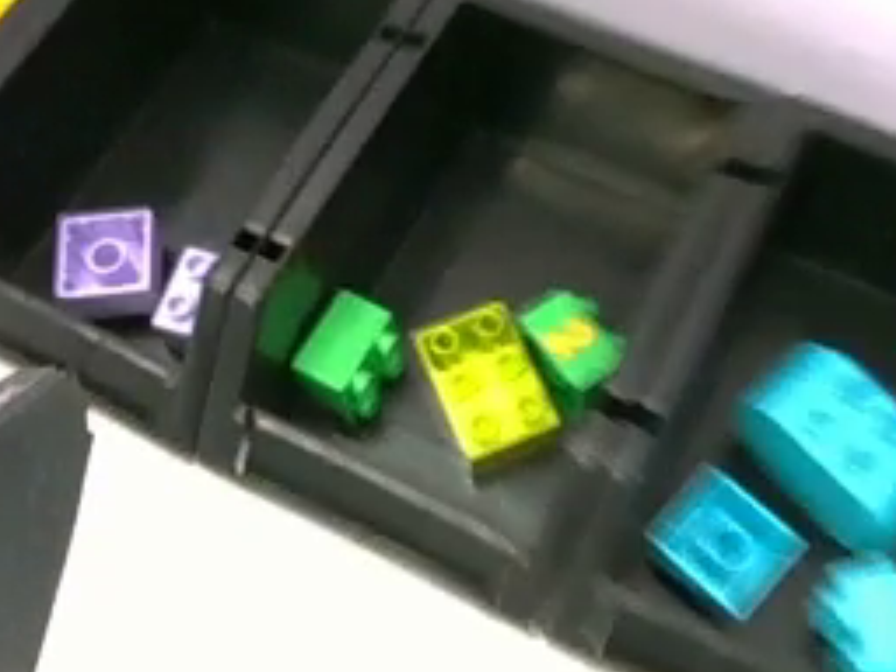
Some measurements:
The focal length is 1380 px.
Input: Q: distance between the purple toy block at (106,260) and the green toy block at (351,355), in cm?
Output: Approx. 10.1 cm.
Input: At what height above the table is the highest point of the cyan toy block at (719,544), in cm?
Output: Approx. 3.1 cm.
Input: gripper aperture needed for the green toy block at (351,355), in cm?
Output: Approx. 3.1 cm.
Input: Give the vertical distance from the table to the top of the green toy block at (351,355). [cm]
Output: Approx. 3.7 cm.
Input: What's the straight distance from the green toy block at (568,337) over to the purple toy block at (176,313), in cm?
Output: Approx. 13.3 cm.
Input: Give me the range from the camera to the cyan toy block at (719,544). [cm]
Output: Approx. 41.8 cm.
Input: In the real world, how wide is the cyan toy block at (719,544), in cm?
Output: Approx. 3.8 cm.
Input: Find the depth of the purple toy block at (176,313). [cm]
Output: Approx. 46.6 cm.
